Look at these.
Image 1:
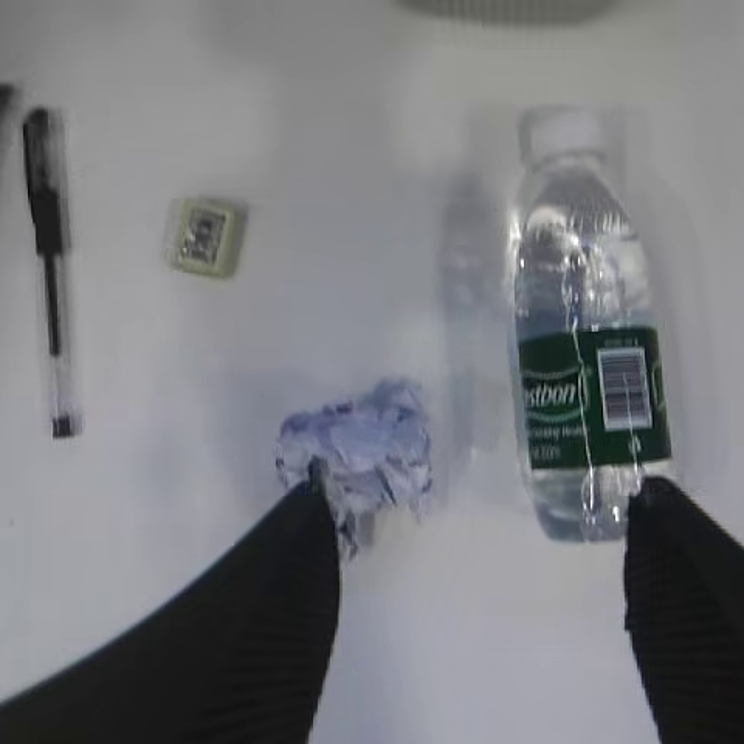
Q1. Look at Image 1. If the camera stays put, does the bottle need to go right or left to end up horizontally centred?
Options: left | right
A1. left

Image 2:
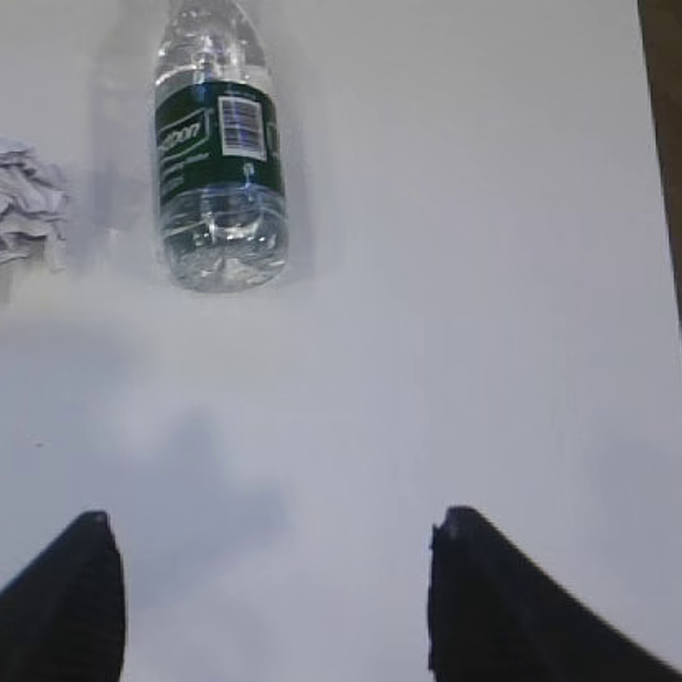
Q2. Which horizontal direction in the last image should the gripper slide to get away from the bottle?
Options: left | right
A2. right

